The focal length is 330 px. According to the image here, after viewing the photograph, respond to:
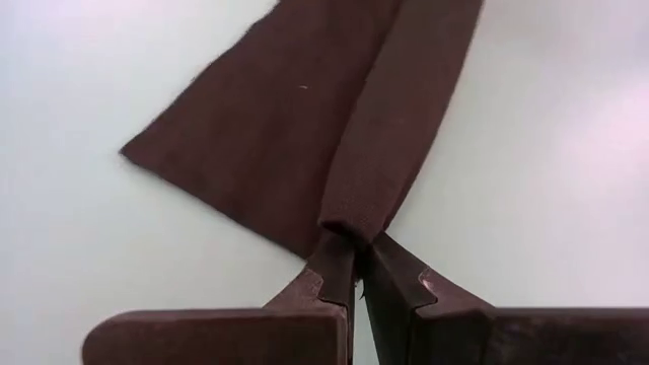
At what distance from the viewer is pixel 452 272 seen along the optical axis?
0.17m

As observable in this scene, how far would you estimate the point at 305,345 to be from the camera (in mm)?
36

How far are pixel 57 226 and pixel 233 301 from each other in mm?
79

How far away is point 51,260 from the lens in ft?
0.42

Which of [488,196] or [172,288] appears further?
[488,196]

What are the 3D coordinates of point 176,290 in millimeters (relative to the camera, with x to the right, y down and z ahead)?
(-64, 45, 139)

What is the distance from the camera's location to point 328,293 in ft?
0.21

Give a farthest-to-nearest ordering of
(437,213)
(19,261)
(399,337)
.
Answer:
(437,213), (19,261), (399,337)

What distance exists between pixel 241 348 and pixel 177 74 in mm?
181

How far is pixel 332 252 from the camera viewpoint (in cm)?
8.4

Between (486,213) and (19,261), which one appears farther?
(486,213)

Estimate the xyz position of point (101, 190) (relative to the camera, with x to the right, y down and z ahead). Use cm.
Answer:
(-10.1, 0.2, 14.6)

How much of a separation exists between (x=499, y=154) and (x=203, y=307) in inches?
7.52

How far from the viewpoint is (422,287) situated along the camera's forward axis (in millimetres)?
65

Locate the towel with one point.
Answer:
[255,132]

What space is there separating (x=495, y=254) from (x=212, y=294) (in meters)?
0.15

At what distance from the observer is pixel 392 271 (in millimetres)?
73

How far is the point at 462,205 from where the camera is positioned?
0.19 metres
